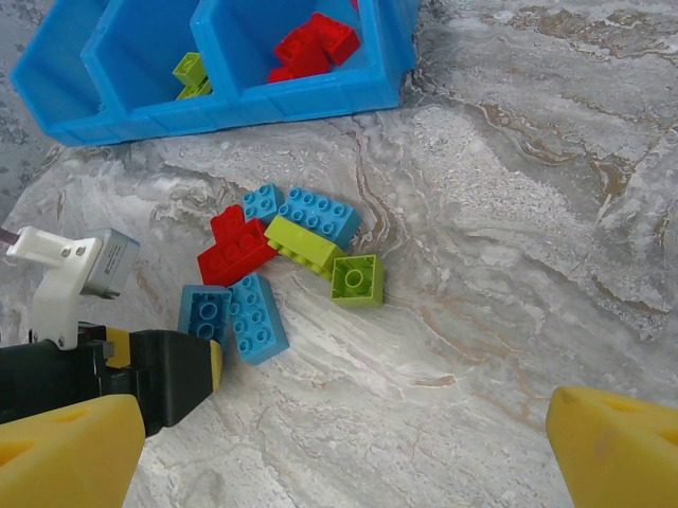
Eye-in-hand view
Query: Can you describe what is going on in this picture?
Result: A robot gripper with yellow and black parts is near a small group of toy building bricks on a marble-patterned surface. The bricks are red, blue and lime green. Behind them is a container with compartments, some of which already hold bricks.
Query: distance from the red brick at (235, 250) to the long lime brick at (300, 245)?
Result: around 70 mm
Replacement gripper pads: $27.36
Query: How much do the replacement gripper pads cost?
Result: The replacement gripper pads cost $27.36.
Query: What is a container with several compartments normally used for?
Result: It is normally used for sorting and storing small items.
Query: Tell me how far into the scene the long light blue brick at (318, 216) sits, measured from the camera.
Result: around 325 mm
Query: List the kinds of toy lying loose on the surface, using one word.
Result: Bricks
